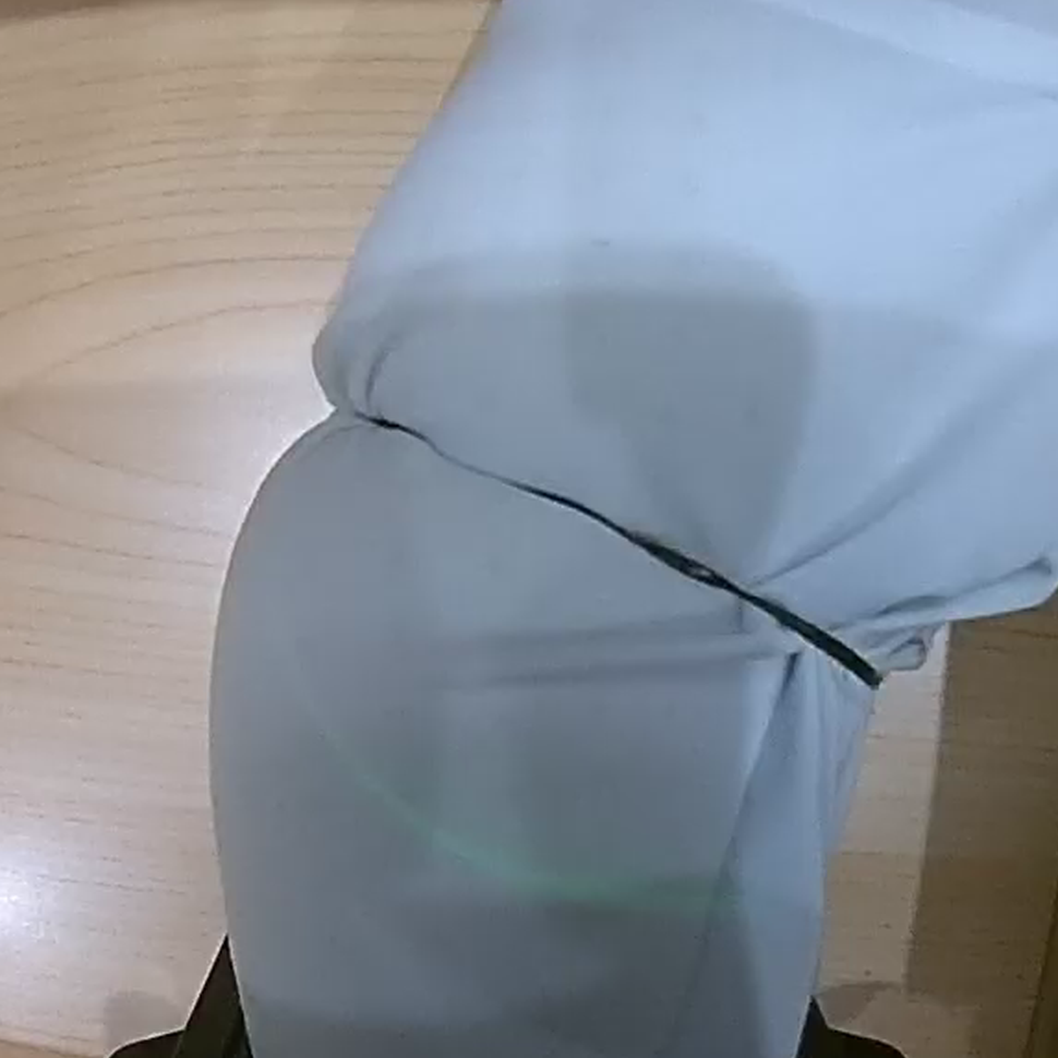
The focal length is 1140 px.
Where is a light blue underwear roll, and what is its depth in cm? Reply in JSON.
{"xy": [689, 510], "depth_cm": 7.7}
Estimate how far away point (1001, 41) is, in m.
0.07
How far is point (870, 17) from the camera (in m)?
0.07
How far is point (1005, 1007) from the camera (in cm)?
13.3
